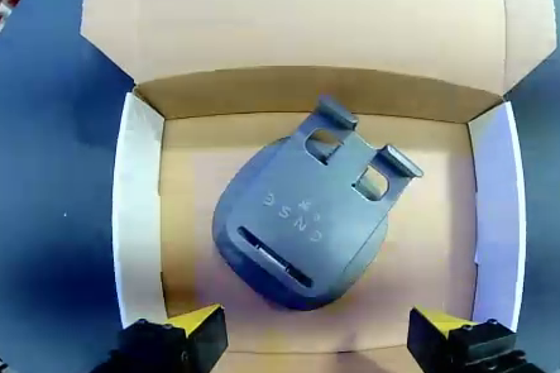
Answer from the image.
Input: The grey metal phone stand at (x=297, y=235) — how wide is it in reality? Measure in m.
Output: 0.077 metres.
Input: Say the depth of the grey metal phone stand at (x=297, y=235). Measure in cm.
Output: 11.2 centimetres.
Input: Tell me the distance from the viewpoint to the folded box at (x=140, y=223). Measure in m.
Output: 0.118 metres.
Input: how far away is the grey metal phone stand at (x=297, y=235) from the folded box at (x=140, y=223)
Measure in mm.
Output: 84 millimetres.
